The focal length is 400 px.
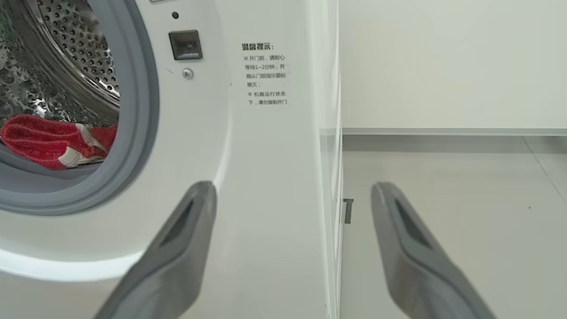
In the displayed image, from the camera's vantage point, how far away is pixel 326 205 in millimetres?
327

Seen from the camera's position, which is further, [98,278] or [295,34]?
[98,278]

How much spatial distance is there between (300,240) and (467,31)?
62.6cm

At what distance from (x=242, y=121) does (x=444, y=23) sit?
62.7 centimetres

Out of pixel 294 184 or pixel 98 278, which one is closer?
pixel 294 184

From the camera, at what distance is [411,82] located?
81.7cm

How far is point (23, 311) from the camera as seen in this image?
0.420 metres

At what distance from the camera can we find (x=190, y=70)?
0.901 ft

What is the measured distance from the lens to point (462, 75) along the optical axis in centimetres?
79.7

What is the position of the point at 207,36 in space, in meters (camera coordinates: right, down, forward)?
(-0.050, -0.080, 0.261)

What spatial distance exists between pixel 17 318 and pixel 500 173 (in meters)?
0.862

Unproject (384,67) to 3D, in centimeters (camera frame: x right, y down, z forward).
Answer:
(19.9, -18.4, 81.0)

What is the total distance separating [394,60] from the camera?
802 mm

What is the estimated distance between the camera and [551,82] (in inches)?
30.75

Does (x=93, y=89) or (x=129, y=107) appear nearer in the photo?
(x=129, y=107)

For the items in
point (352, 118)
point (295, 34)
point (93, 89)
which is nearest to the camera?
point (295, 34)

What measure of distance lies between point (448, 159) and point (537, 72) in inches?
9.35

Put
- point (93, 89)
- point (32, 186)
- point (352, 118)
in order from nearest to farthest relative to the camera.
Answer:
1. point (32, 186)
2. point (93, 89)
3. point (352, 118)

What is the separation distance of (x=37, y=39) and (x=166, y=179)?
1.521 feet

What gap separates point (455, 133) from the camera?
85.9 centimetres

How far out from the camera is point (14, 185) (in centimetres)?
37.3

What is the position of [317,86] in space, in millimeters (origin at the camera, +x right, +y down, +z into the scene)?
(21, -47, 259)

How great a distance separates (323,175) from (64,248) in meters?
0.275
